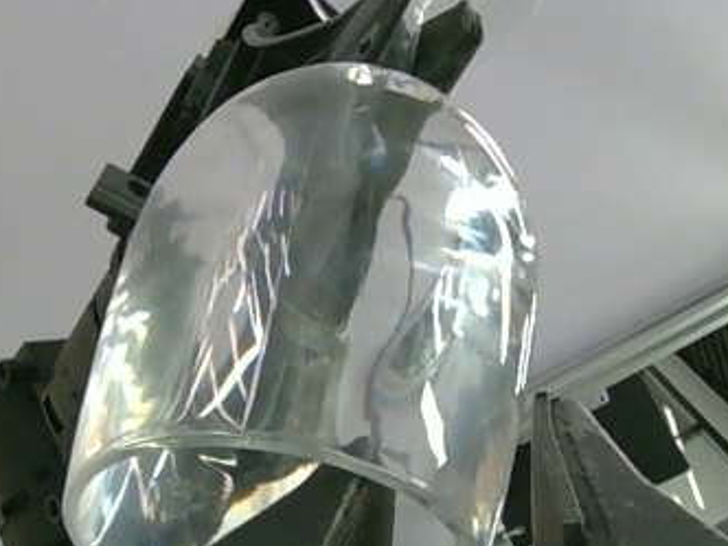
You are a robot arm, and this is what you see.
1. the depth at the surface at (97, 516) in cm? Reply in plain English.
Estimated at 14.1 centimeters.
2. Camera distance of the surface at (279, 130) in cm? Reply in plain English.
The camera is 15.9 centimeters from the surface at (279, 130).
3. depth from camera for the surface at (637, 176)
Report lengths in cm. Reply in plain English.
Looks like 84.3 centimeters.
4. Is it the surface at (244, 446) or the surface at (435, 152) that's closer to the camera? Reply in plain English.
The surface at (244, 446) is closest.
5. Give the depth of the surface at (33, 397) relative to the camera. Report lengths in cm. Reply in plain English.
Close to 36.8 centimeters.
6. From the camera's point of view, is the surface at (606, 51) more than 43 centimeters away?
yes
